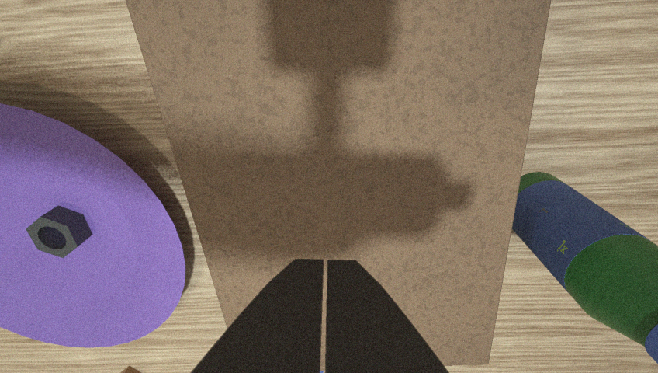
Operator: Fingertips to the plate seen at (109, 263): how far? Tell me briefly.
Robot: About 266 millimeters straight-line.
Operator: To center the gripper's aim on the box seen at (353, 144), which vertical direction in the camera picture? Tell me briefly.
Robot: Direction: up.
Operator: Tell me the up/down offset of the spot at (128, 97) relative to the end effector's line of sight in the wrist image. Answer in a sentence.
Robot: You need 16 millimeters up.
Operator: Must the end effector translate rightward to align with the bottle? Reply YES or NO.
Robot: YES
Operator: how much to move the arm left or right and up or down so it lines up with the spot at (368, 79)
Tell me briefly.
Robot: Approximately 15 millimeters right and 39 millimeters up.
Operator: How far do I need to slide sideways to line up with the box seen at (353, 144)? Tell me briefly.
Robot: Best guess: 11 millimeters right.
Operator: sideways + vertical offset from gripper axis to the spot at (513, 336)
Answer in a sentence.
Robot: Shift 171 millimeters right and 200 millimeters down.
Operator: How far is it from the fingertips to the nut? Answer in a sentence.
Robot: It's 272 millimeters.
